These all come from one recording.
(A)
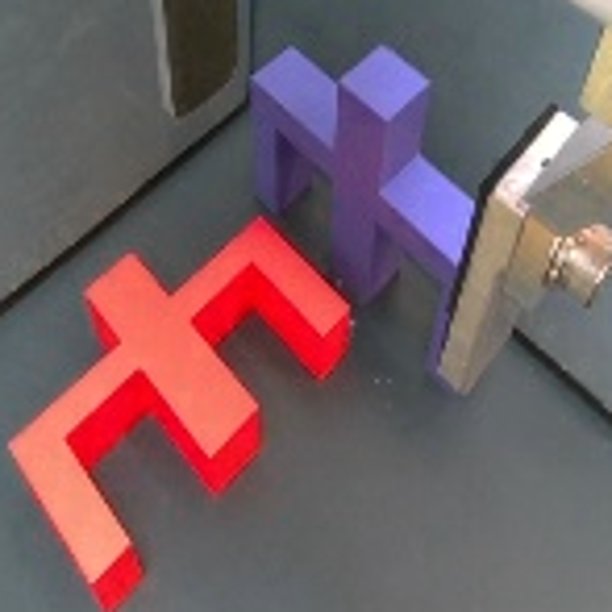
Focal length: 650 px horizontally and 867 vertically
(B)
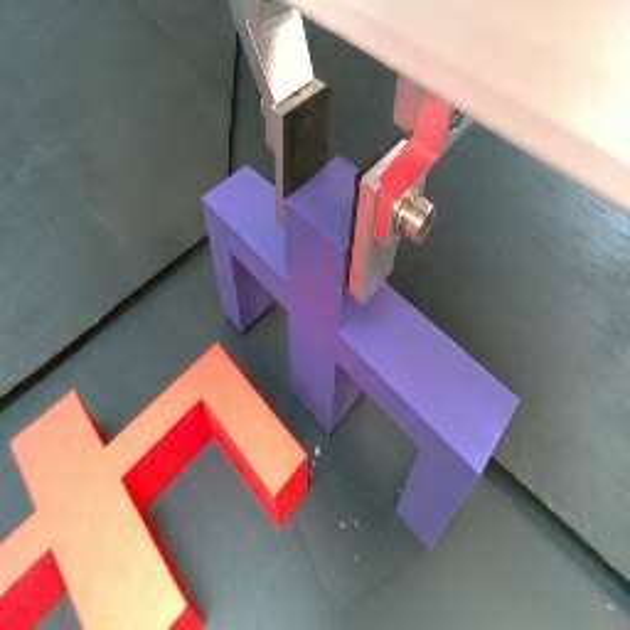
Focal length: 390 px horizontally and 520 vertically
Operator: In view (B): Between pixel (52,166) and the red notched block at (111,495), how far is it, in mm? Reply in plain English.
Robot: I'd say 155 millimetres.
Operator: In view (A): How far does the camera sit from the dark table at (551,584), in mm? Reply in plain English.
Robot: Its depth is about 299 millimetres.
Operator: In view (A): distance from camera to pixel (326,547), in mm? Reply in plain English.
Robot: It's about 302 millimetres away.
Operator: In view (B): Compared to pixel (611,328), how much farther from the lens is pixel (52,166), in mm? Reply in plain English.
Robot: The gap is 56 millimetres.
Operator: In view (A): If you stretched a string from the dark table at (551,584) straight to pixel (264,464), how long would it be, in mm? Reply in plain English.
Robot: Around 140 millimetres.
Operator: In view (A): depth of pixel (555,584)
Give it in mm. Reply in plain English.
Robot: Looks like 299 millimetres.
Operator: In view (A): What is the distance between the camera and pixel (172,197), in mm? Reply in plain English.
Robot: It's roughly 406 millimetres from the lens.
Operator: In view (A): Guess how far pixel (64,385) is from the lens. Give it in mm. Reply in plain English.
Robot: It's 338 millimetres away.
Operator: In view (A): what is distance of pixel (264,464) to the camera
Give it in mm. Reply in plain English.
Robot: 321 millimetres from the camera.
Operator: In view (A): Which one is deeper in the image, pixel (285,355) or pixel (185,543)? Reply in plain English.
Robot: Pixel (285,355) is farther.
